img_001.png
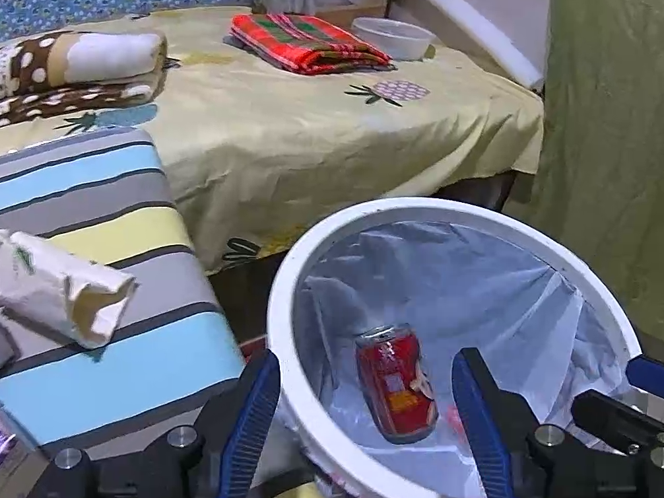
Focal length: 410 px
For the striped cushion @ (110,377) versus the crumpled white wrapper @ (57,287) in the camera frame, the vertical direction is down.
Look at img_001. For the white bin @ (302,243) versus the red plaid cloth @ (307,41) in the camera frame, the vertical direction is down.
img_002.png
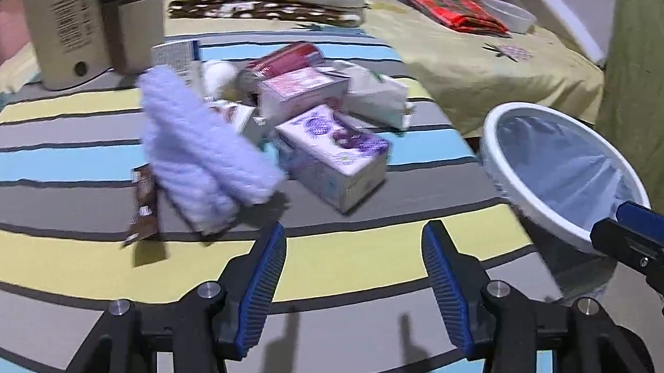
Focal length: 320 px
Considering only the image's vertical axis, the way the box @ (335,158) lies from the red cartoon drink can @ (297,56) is down.
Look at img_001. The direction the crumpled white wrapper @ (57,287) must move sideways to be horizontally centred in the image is right.
